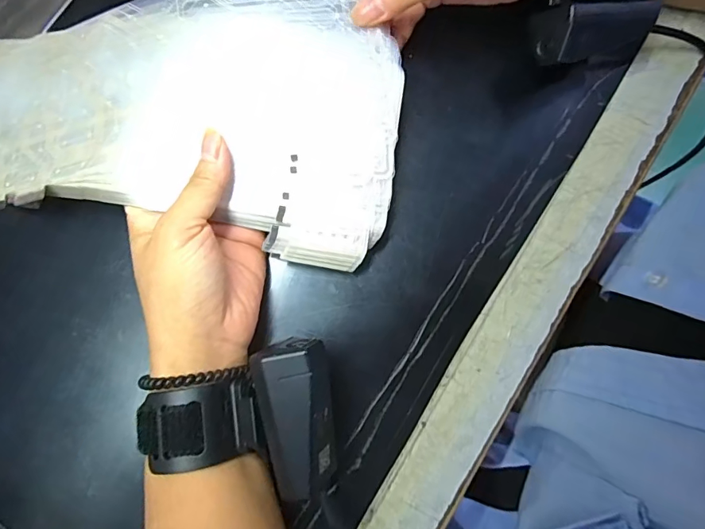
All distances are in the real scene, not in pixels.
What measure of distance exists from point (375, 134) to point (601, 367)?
0.556 feet

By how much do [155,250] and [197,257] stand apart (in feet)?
0.07

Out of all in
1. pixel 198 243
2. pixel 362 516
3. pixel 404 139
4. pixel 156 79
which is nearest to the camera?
pixel 198 243

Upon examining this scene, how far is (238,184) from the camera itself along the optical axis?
237 millimetres

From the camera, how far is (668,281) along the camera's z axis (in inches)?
9.42

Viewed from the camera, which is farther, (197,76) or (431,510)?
(431,510)

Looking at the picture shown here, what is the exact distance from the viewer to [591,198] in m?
0.29

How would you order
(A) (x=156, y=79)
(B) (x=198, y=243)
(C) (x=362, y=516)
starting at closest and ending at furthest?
(B) (x=198, y=243) < (A) (x=156, y=79) < (C) (x=362, y=516)

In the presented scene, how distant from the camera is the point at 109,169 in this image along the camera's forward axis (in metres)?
0.23

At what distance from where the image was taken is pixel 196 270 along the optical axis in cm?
20.6

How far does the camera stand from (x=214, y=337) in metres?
0.22

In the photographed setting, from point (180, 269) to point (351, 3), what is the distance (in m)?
0.18

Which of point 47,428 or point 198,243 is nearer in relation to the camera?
point 198,243

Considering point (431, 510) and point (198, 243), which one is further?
point (431, 510)

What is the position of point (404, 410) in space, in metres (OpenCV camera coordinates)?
(0.029, 0.083, 0.265)

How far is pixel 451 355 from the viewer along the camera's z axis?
0.27 metres

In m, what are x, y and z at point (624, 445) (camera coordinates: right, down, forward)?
(0.117, 0.077, 0.208)

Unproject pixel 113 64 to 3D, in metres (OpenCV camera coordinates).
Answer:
(-0.136, -0.114, 0.234)

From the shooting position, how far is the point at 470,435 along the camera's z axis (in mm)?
267

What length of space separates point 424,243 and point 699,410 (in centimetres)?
14.5

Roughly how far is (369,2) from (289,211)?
4.98 inches

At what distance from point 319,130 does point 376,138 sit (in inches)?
1.29

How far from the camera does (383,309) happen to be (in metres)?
0.27
